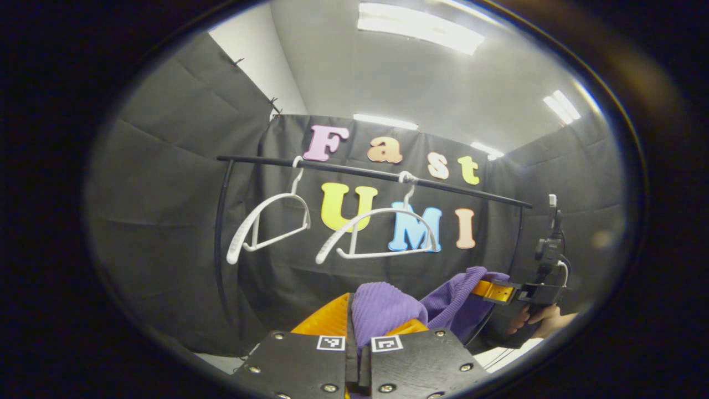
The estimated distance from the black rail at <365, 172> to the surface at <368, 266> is 61.2cm.
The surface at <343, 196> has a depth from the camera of 106.0cm.
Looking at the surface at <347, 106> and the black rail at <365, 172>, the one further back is the surface at <347, 106>.
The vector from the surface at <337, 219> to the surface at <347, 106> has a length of 241.6cm.
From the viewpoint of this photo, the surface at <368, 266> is 81.1cm away.
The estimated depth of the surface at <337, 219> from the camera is 100.6cm.
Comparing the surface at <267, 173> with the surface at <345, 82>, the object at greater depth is the surface at <345, 82>.
